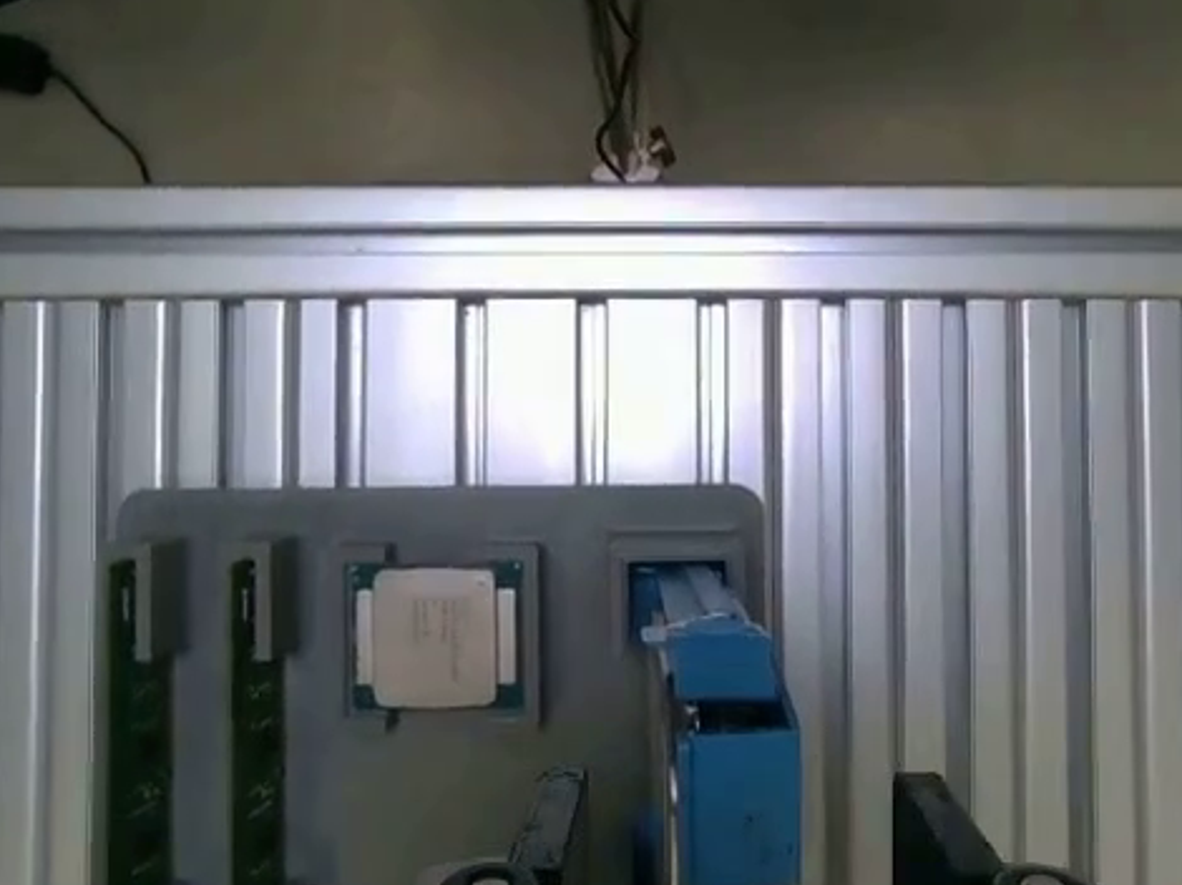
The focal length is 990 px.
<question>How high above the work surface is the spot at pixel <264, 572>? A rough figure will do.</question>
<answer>27 millimetres.</answer>
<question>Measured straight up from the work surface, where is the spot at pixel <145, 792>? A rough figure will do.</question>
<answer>16 millimetres.</answer>
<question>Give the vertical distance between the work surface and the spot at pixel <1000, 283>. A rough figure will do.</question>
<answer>0 millimetres.</answer>
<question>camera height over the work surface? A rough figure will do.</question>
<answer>322 millimetres.</answer>
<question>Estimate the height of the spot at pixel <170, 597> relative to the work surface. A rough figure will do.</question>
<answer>16 millimetres.</answer>
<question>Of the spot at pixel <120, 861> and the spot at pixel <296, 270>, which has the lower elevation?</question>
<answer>The spot at pixel <296, 270>.</answer>
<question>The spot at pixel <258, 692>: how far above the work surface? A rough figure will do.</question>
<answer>19 millimetres.</answer>
